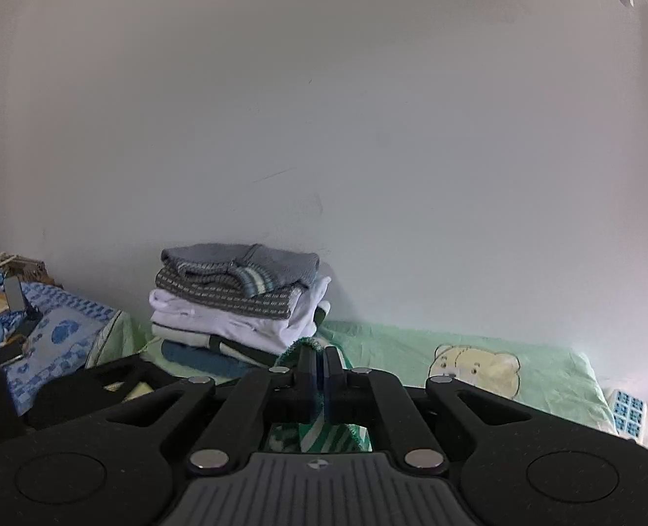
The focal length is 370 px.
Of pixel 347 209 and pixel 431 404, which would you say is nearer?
pixel 431 404

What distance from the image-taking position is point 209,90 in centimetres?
55.3

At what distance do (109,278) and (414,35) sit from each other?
82.8 centimetres

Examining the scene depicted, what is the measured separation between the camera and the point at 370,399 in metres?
0.091

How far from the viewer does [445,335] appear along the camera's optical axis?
60.9 cm

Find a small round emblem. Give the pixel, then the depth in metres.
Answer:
(315, 464), 0.056 metres

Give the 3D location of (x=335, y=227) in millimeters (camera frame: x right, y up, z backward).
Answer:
(18, 58, -594)

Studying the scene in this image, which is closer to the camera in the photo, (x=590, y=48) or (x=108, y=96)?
(x=590, y=48)

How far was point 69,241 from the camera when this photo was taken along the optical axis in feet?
2.613

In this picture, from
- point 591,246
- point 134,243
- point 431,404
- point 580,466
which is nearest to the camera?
point 580,466

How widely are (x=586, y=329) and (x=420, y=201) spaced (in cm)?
39.2

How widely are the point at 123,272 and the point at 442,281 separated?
687 millimetres

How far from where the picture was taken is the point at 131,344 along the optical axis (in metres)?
0.688

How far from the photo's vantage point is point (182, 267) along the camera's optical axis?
0.507 metres

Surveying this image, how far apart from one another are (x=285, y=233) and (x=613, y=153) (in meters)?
0.564

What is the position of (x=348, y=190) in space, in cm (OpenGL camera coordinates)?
(3.9, 11.3, -56.3)

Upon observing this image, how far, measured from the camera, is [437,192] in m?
0.528

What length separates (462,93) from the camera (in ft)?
1.507
